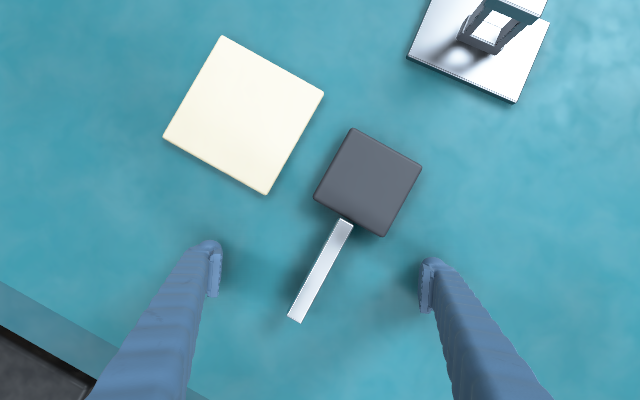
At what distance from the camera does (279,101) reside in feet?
0.96

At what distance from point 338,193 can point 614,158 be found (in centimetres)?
28.6

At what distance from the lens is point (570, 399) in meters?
0.29

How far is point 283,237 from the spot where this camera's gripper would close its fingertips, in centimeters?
5.0

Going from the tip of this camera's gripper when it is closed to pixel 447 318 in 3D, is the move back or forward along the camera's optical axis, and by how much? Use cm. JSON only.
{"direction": "back", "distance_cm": 12.9}

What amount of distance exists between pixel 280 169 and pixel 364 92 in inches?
4.57

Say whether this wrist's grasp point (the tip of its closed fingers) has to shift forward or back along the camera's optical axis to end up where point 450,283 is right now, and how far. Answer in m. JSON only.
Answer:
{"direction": "back", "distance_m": 0.073}

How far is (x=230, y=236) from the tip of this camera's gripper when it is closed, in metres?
0.10

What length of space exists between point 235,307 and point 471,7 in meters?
0.38

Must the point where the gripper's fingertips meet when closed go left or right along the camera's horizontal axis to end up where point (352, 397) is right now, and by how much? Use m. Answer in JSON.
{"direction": "right", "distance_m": 0.032}

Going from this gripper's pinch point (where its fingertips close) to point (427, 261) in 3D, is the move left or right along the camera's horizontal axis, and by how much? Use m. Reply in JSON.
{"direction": "right", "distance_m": 0.101}

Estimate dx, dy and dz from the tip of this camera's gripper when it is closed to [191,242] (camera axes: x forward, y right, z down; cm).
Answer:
(0.1, -12.9, -2.9)

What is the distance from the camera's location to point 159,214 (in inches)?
11.65

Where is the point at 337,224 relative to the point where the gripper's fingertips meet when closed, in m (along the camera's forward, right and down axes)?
(-0.024, 0.016, -0.049)

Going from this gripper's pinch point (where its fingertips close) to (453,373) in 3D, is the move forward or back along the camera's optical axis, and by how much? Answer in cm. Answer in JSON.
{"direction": "back", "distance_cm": 16.1}

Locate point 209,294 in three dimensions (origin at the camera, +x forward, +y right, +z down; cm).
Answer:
(25.1, -9.4, 8.0)

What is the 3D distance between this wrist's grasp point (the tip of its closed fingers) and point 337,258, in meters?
0.02

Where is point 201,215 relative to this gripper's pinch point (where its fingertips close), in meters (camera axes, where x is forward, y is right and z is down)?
(0.002, -0.119, -0.056)

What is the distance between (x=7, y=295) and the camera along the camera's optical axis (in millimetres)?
293

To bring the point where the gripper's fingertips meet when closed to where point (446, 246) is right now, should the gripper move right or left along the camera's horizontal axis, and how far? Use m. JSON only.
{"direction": "right", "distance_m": 0.127}
